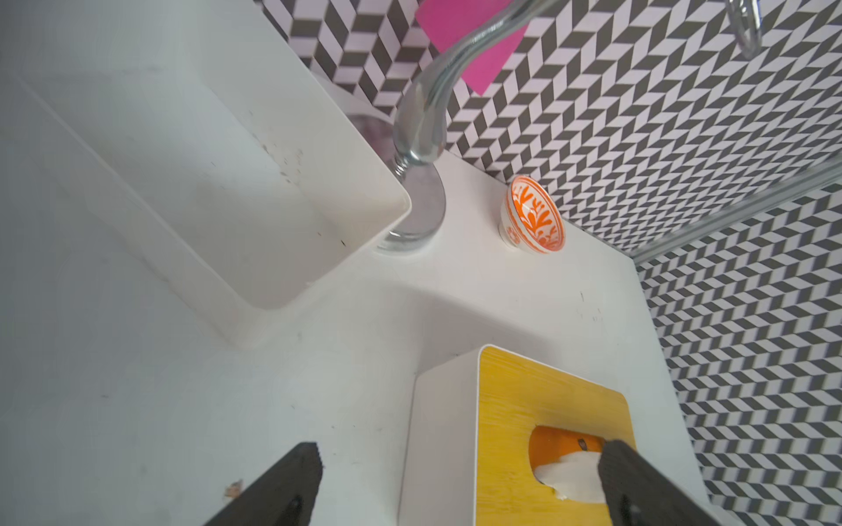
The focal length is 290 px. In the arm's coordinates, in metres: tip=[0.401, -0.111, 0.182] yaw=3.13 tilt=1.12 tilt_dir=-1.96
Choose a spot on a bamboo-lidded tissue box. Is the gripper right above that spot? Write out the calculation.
Bamboo-lidded tissue box: at (489, 395)
Where the gripper would land: (304, 458)
Error right in the image ≈ 0.093 m
Error up in the image ≈ 0.036 m
Image right, in the arm's axes = (cos(yaw), sin(yaw)) = (cos(3.13), sin(3.13)) = (-1.000, 0.012)
Image up, in the arm's axes = (-sin(yaw), cos(yaw)) = (-0.012, -1.000)
Move = error right × image right + error up × image up = 0.093 × (-1.000, 0.012) + 0.036 × (-0.012, -1.000) = (-0.093, -0.035) m
Target = tip + move = (0.401, -0.111) + (-0.093, -0.035) = (0.308, -0.146) m
Distance to move = √((-0.093)² + (-0.035)²) = 0.099 m
Lined up (within 0.02 m)? 0.099 ≥ 0.02, so no
